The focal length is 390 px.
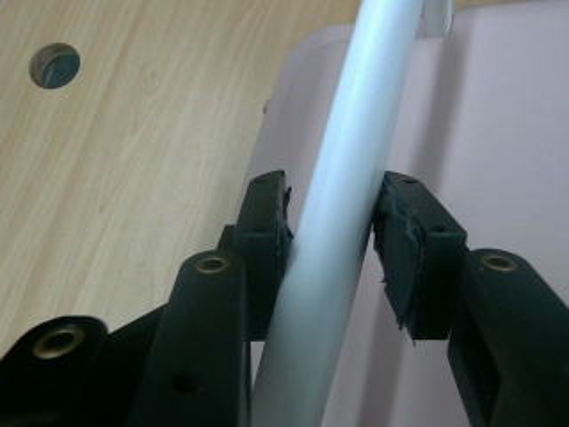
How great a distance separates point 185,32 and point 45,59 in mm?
142

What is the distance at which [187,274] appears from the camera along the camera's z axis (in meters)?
0.07

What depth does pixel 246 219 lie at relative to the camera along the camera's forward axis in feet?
0.30

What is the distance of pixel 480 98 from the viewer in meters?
0.20

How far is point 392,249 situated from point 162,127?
12.25 inches

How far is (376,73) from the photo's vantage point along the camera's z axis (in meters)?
0.10

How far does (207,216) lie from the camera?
13.31 inches

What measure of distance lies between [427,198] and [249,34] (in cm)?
33.2

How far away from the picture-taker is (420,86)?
0.21 m

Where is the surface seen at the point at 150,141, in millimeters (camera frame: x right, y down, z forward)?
(-121, -66, 358)

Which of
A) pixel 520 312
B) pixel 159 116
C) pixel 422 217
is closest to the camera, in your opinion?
pixel 520 312

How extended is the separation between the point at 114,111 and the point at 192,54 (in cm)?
9.1

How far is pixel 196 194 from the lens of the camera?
0.34m

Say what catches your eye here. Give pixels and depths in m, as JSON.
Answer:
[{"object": "white bar", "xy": [333, 221], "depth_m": 0.092}]

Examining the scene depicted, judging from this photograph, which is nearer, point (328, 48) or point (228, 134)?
point (328, 48)

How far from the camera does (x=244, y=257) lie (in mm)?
86

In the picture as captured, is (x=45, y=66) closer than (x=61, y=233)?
No

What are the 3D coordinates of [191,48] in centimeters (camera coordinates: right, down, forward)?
(-8.9, -15.8, 37.5)
